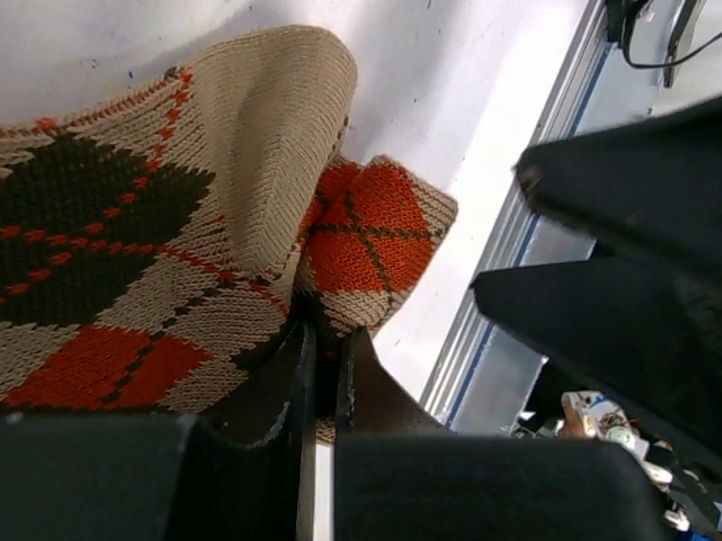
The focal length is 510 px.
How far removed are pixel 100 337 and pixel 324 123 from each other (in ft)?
0.196

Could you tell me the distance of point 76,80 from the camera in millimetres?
84

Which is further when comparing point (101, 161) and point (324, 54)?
point (324, 54)

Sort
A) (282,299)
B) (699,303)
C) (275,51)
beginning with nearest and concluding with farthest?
1. (275,51)
2. (282,299)
3. (699,303)

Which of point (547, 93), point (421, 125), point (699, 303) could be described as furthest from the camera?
point (547, 93)

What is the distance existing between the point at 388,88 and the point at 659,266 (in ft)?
0.331

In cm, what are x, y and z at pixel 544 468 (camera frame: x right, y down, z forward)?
(1.2, 1.3, 3.2)

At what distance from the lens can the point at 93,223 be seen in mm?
84

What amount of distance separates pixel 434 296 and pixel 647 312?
134 mm

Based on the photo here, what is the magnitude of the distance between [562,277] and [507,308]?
21 millimetres

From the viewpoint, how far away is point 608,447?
34 millimetres

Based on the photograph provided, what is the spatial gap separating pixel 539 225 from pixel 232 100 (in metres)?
0.330

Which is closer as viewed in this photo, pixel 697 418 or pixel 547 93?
pixel 697 418

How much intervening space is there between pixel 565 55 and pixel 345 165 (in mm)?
241

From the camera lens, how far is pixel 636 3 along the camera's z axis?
370mm

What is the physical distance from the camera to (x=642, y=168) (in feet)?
0.328

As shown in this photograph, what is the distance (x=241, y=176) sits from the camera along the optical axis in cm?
10.5

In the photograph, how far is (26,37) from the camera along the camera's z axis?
0.249 ft

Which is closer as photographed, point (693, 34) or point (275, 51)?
point (275, 51)

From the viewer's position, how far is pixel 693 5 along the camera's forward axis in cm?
63.5

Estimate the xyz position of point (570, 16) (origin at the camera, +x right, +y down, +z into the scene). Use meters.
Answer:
(0.120, -0.146, 0.292)

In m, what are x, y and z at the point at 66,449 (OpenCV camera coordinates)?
(-0.019, 0.012, 0.033)

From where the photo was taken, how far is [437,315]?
0.292 m
